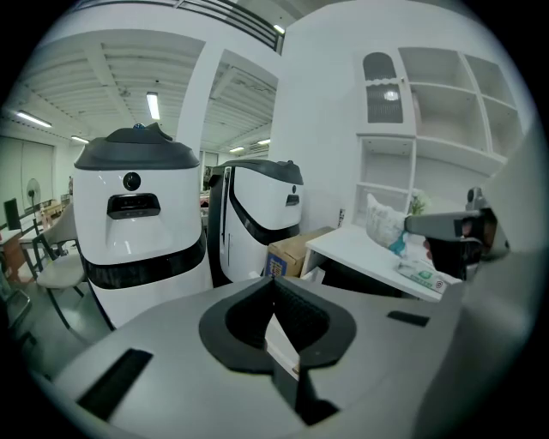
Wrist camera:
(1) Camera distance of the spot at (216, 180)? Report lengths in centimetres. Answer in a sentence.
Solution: Along the camera's viewing axis, the spot at (216, 180) is 86.3 centimetres out.
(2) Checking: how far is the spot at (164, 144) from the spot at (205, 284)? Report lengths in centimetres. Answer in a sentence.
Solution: The vector from the spot at (164, 144) to the spot at (205, 284) has a length of 60.5 centimetres.
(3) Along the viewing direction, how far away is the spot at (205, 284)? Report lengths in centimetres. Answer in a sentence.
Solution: In camera coordinates, the spot at (205, 284) has a depth of 53.8 centimetres.
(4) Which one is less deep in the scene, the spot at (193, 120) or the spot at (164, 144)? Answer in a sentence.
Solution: Weighing the spot at (193, 120) against the spot at (164, 144) for camera distance, the nearer is the spot at (164, 144).
